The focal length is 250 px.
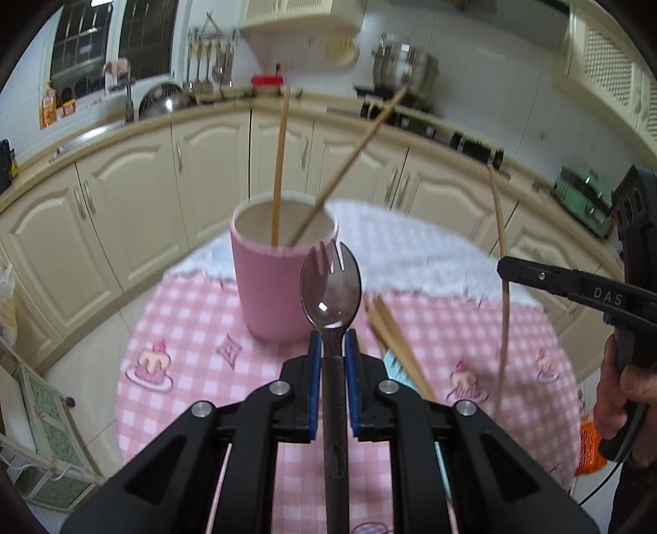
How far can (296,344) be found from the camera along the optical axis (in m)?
0.228

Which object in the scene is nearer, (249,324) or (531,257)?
(249,324)

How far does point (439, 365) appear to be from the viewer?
0.753ft

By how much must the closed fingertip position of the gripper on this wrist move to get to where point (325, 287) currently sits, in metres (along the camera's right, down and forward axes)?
(-0.003, -0.028, 0.014)

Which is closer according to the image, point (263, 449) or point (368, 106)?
point (263, 449)

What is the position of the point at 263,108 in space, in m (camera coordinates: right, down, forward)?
(-0.321, -0.783, 0.974)

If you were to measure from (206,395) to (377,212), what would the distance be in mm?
377

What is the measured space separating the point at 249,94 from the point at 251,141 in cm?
50.4

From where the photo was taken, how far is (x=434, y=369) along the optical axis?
22.6 centimetres

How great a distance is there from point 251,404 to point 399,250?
0.323 metres

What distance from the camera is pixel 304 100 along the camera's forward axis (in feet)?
4.203

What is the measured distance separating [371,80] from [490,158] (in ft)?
2.713

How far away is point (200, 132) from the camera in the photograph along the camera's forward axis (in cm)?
87.0

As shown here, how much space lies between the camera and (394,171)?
2.691ft

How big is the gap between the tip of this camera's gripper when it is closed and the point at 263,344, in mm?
114

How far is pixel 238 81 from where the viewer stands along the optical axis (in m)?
1.302

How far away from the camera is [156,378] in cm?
17.1

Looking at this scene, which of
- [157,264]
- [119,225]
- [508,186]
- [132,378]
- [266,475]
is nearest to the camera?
[266,475]

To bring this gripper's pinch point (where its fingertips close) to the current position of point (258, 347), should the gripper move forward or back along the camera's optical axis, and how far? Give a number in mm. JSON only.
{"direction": "forward", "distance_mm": 88}

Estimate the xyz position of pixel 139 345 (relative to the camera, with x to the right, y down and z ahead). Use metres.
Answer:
(-0.187, 0.069, 0.188)

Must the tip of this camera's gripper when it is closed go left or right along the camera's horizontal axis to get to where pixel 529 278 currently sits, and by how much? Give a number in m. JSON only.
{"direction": "right", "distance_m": 0.116}

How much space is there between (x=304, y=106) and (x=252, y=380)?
3.718 ft

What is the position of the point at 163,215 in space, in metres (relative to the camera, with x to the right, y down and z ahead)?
(-0.756, -0.269, 0.939)

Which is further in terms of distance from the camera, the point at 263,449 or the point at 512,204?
the point at 512,204

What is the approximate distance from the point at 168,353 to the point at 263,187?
1211mm

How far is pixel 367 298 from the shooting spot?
0.281m

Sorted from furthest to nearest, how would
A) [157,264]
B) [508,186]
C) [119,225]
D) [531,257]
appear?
[157,264], [119,225], [531,257], [508,186]
